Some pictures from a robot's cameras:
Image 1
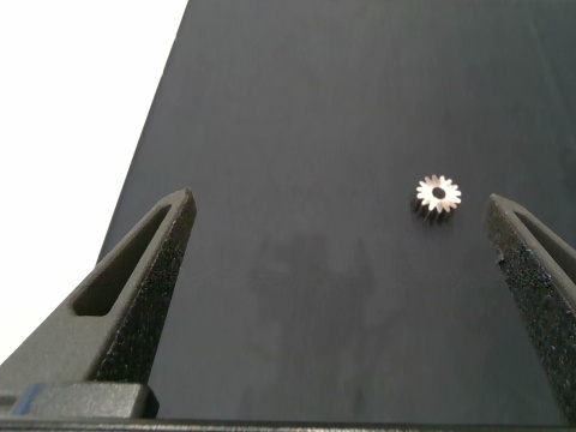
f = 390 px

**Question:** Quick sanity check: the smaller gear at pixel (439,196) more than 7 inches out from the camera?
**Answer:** yep

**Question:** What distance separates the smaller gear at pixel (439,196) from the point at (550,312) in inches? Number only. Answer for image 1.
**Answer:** 14.7

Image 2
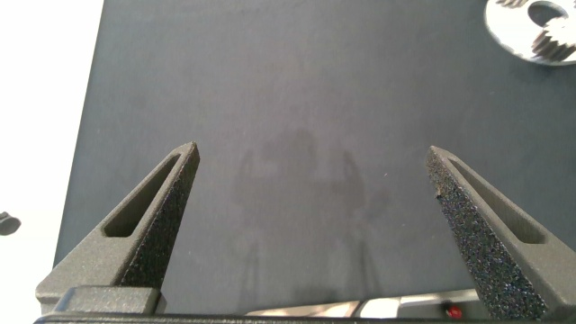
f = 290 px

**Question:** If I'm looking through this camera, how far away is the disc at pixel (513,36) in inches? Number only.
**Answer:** 13.9

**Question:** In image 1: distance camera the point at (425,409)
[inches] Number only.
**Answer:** 13.9

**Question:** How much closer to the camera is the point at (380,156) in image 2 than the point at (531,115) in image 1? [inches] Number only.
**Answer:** 8.5

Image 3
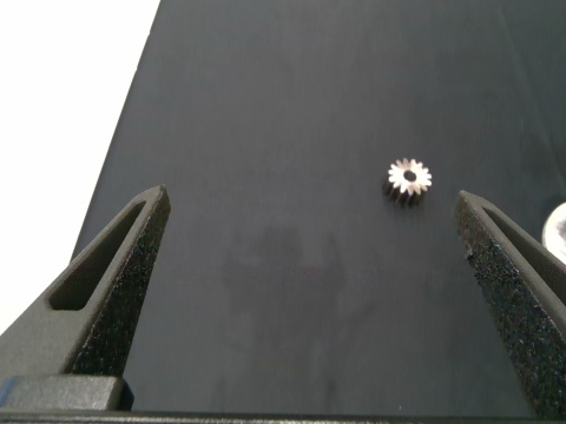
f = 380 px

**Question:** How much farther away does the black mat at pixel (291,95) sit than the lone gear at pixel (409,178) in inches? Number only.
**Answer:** 3.7

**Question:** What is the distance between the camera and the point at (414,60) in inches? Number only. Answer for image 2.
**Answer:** 14.0

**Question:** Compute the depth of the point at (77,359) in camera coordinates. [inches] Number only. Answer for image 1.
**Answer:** 2.8

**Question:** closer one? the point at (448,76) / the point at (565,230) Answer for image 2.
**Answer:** point at (565,230)

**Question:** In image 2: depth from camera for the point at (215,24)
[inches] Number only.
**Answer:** 15.6

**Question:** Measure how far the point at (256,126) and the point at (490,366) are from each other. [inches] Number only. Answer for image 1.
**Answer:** 15.6

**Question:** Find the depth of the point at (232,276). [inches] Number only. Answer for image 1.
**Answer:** 16.7

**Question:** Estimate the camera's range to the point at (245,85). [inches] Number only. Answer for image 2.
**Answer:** 14.1

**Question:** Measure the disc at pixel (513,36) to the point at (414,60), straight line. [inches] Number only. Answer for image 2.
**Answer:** 4.9

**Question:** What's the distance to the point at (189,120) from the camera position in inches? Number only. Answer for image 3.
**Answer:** 20.5

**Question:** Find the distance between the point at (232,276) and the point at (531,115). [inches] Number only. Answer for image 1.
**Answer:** 18.3

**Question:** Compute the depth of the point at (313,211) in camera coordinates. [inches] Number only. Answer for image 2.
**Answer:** 11.7

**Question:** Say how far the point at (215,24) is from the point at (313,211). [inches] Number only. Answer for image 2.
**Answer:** 11.3

